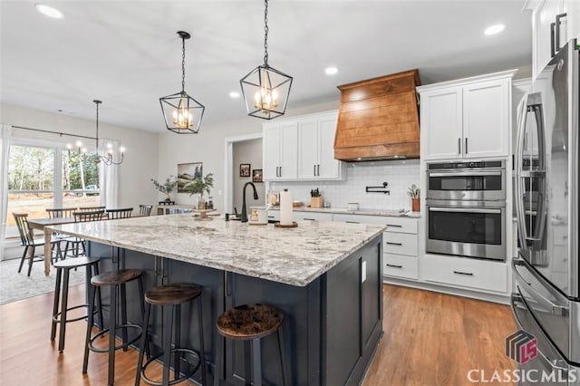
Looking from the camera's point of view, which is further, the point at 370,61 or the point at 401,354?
the point at 370,61

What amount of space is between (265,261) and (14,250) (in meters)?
6.23

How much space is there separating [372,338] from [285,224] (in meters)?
1.08

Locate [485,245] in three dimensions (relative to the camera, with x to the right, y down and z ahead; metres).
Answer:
(2.18, 0.58, 3.13)

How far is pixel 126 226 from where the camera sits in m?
2.39

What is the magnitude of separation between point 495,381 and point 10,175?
24.3ft

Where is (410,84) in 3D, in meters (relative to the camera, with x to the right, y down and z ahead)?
(1.53, -1.38, 3.58)

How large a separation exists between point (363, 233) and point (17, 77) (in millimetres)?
4935

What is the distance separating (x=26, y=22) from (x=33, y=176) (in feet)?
13.2

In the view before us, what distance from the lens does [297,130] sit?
468 cm

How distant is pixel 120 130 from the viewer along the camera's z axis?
660 cm

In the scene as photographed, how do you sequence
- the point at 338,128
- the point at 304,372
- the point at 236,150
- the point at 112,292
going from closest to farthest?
the point at 304,372, the point at 112,292, the point at 338,128, the point at 236,150

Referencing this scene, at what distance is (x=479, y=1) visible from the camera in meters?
2.28

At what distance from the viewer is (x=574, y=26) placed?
57.2 inches

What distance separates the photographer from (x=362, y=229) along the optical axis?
2188mm

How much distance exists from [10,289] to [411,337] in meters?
4.62

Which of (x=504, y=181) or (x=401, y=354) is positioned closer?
(x=401, y=354)

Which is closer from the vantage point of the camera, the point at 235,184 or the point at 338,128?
the point at 338,128

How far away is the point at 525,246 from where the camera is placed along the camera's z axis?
1628 mm

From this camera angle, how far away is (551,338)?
1239mm

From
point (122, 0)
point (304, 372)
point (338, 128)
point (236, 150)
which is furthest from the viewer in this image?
point (236, 150)

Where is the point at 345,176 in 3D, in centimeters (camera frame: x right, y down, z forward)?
(90, -27, 455)

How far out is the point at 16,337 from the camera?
92.9 inches
